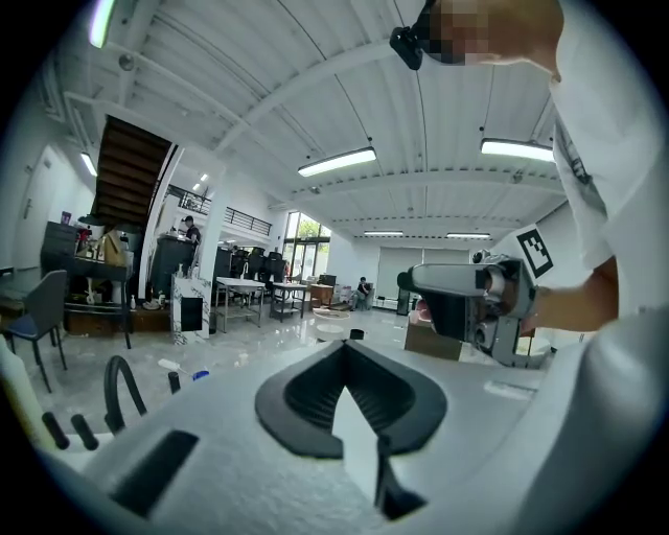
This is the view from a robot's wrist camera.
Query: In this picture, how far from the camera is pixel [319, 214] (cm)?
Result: Close to 434.8 centimetres.
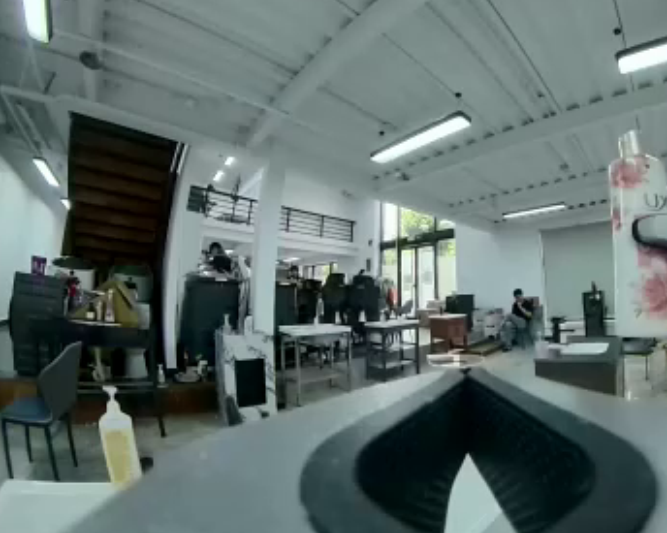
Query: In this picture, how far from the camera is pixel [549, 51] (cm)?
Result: Close to 136.2 centimetres.
